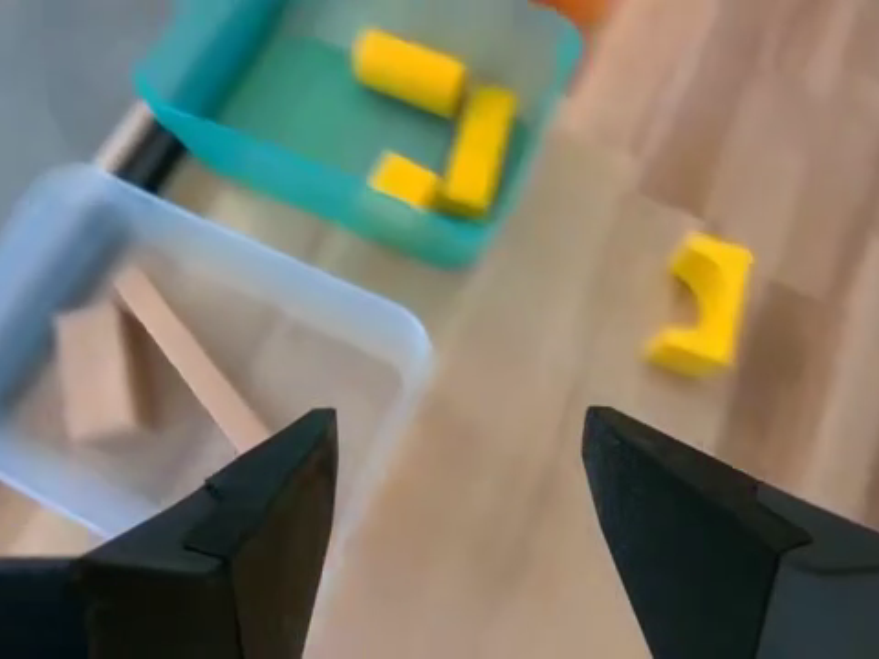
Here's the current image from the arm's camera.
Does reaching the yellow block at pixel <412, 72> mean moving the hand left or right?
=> Left.
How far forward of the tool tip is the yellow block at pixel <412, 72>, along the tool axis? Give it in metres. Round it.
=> Approximately 0.25 meters.
